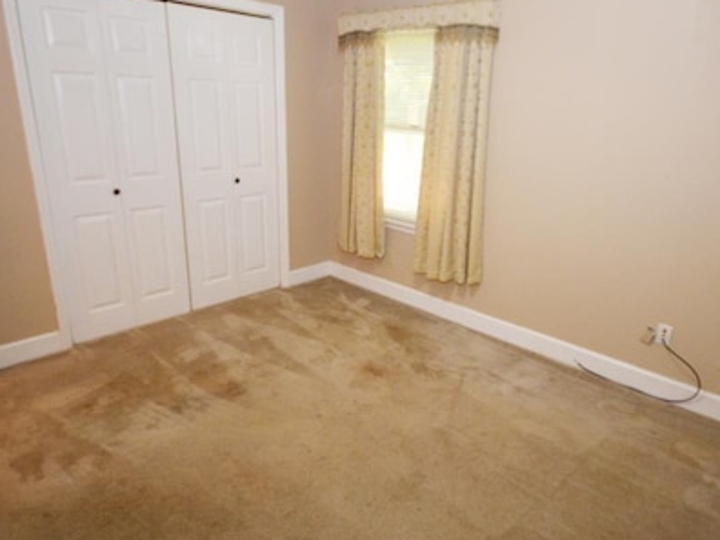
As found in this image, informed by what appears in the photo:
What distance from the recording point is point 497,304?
3.30m

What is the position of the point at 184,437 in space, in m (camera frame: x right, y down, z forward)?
(-0.79, 0.77, 2.34)

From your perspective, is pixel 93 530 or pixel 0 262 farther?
pixel 0 262

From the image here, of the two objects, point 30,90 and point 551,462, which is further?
point 30,90

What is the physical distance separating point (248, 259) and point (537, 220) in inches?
86.7

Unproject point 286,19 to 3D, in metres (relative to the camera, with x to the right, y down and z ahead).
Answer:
(-0.52, -1.84, 3.61)

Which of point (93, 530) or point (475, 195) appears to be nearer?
point (93, 530)

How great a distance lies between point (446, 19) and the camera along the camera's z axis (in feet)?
9.85

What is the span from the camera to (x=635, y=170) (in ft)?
8.19

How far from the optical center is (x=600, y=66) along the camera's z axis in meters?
2.52

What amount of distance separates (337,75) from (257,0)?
791 mm

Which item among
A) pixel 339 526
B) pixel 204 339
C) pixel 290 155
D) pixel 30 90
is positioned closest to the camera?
pixel 339 526

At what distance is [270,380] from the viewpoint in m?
2.80

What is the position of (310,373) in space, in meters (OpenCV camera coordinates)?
(-0.27, 0.60, 2.87)

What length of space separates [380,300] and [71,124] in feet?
7.66

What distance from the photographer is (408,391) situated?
2.70 m

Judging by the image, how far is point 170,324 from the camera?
347 centimetres

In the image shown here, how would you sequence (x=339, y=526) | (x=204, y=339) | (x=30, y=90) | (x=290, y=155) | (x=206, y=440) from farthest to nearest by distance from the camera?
(x=290, y=155)
(x=204, y=339)
(x=30, y=90)
(x=206, y=440)
(x=339, y=526)

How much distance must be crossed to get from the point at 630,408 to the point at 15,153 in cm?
356

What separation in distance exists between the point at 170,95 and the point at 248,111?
0.56m

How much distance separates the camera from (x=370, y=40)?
3531 millimetres

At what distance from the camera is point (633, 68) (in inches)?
94.8

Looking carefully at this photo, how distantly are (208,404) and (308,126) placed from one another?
7.65ft
